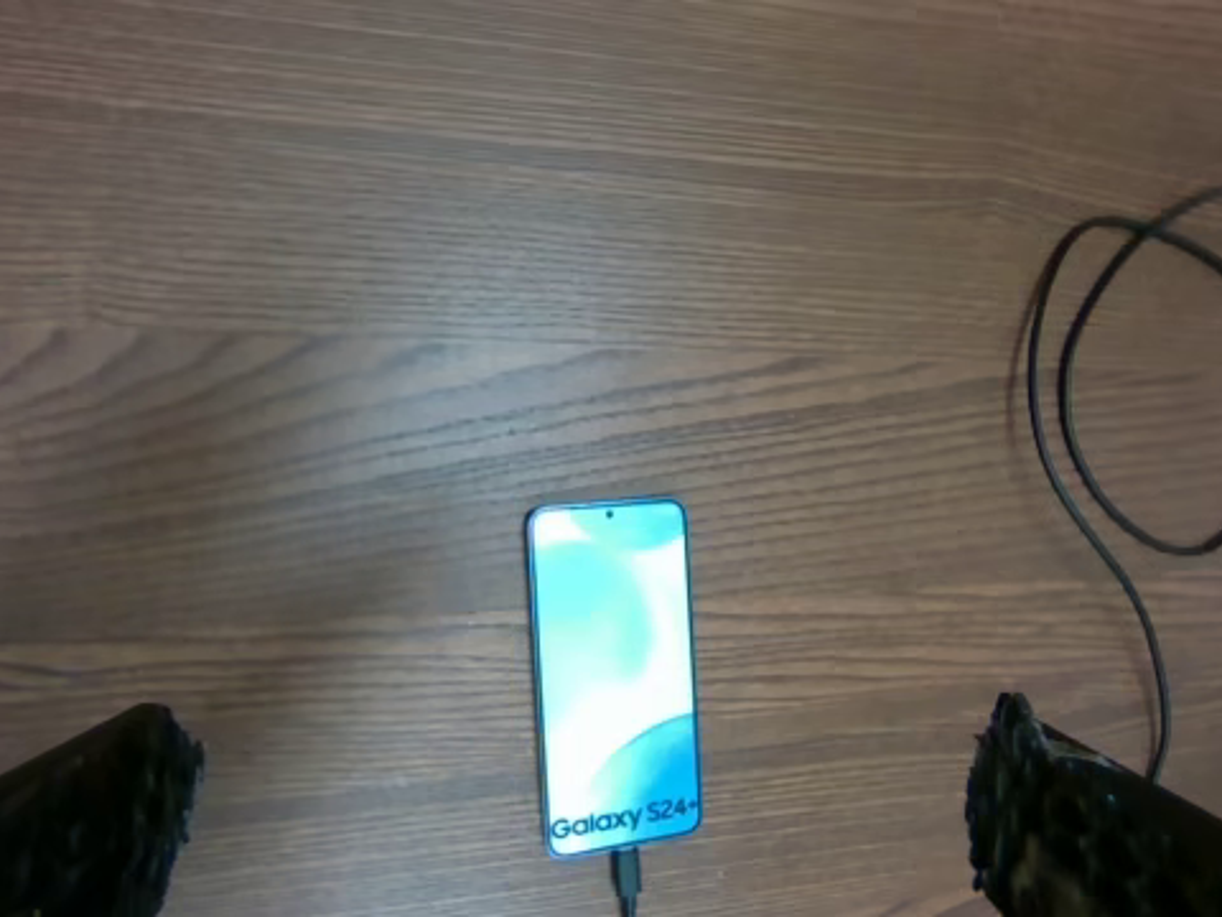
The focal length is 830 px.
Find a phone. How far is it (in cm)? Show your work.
Location: (609, 589)
Edges: (605, 504), (624, 847)
Size in pixels = √((624 − 605)² + (847 − 504)²) = 344 px
Physical size ≈ 15.7 cm
Depth = focal length × physical size / size in pixels = 830 × 15.7 / 344 = 37.9 cm
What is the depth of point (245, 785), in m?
0.338
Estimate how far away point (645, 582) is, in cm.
38.0
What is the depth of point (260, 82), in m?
0.343
